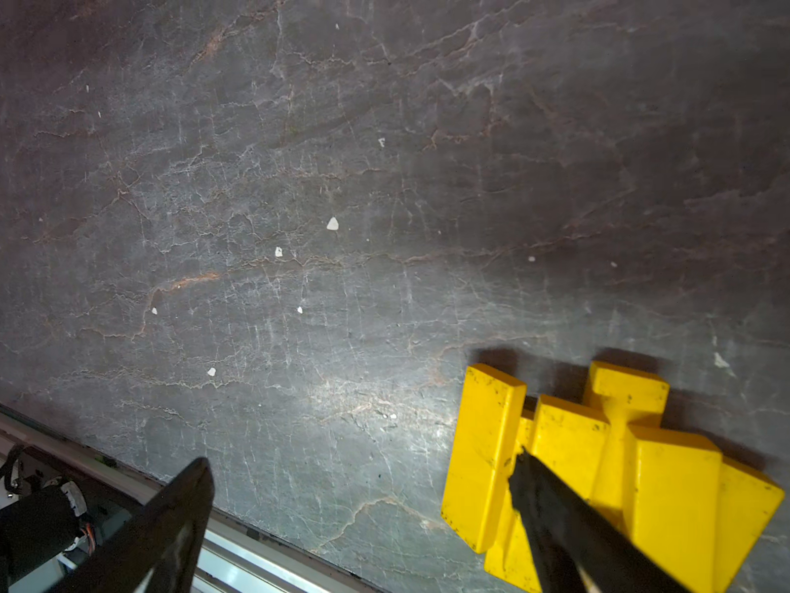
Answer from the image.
| the building blocks at (611, 462) left-right relation to gripper | right |
| fingertip advance needed to reach the building blocks at (611, 462) | 52 millimetres |
